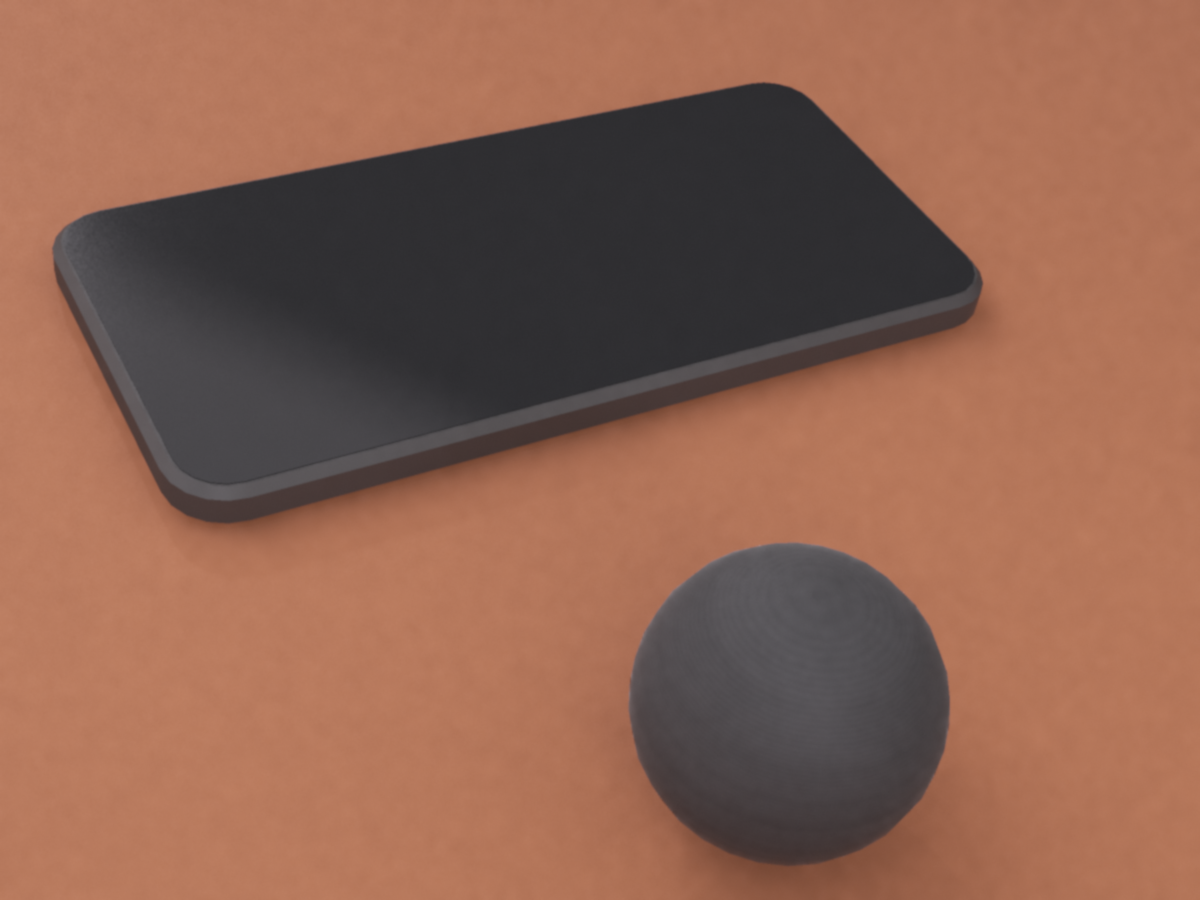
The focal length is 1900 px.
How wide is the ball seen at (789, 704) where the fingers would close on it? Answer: 0.041 m
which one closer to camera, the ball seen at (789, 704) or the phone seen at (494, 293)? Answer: the ball
